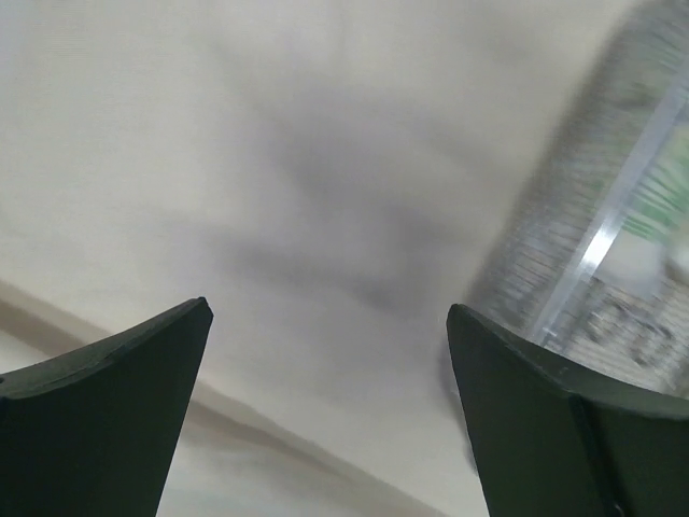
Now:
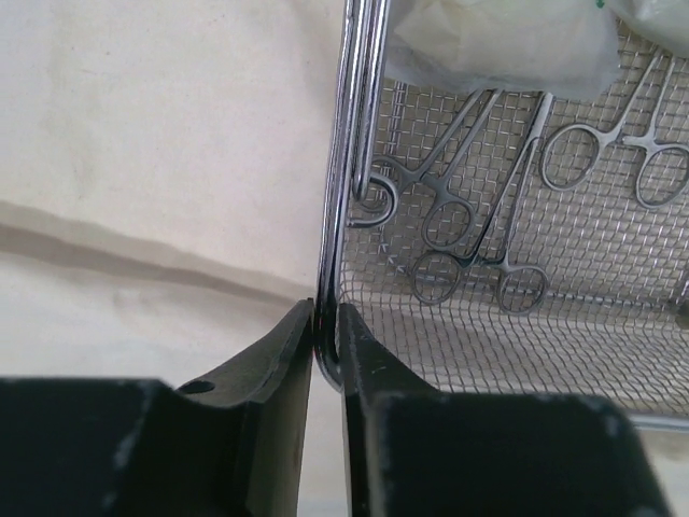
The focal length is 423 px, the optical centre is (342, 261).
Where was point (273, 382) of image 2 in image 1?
on the gripper
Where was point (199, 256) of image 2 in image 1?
[275, 421]
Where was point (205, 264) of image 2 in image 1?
[276, 427]
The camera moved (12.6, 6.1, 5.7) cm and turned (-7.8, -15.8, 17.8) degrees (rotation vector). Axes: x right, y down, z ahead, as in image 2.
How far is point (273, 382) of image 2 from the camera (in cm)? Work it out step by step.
Same point in image 1: it moves with the camera, so can't triangulate
Depth by eye ≈ 7.8 cm
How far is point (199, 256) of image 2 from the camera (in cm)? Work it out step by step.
Same point in image 1: (275, 421)
Lens distortion: small
Corrected for the turn = (275, 421) rotated by (7.8, 15.8, -17.8) degrees = (433, 354)
Shift in x = 433 - 199 = 234 px
Pixels from centre = 433 - 342 = 91 px
Depth = (focal length * move right - pixels from centre * move ahead) / shift = (423 * 12.6 - 91 * 5.7) / 234 = (5329.8 - 518.7) / 234 = 4811.1 / 234 = 20.6 cm
